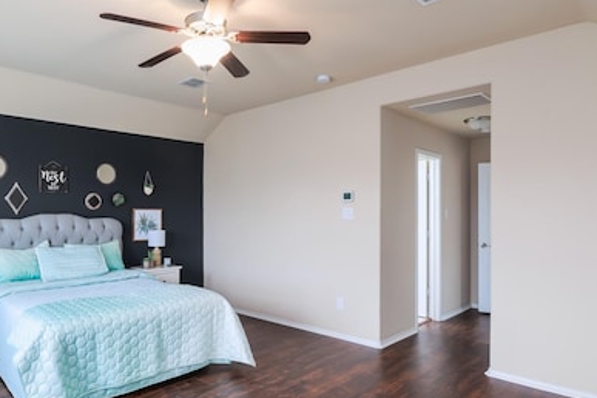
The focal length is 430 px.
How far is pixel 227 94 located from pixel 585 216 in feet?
11.7

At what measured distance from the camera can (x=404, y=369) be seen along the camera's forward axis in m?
3.93

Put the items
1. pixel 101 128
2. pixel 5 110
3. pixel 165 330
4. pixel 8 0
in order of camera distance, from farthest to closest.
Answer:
1. pixel 101 128
2. pixel 5 110
3. pixel 165 330
4. pixel 8 0

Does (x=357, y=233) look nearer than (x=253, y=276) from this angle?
Yes

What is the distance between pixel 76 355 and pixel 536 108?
153 inches

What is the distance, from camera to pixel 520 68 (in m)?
3.77

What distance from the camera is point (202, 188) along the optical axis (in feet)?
20.9

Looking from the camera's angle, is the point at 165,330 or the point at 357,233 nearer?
the point at 165,330

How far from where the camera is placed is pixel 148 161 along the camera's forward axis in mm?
5642

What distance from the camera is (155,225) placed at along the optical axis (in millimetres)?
5670

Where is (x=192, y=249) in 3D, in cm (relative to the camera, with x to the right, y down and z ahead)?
(-159, 74, 616)

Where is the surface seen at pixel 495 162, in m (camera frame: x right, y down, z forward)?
(1.60, -0.29, 3.89)

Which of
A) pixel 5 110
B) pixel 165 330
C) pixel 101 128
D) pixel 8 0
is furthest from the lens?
pixel 101 128

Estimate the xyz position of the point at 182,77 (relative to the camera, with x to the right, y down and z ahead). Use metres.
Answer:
(-1.21, -1.24, 4.34)

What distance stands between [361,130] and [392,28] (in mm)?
1398

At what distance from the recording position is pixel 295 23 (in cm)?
320

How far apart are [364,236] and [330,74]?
168 cm

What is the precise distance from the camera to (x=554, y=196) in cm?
362

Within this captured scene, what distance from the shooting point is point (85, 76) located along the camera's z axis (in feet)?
13.5

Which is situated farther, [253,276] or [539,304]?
[253,276]

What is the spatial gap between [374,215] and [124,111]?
3.16m

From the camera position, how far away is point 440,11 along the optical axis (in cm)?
316

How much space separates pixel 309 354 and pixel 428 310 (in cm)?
230
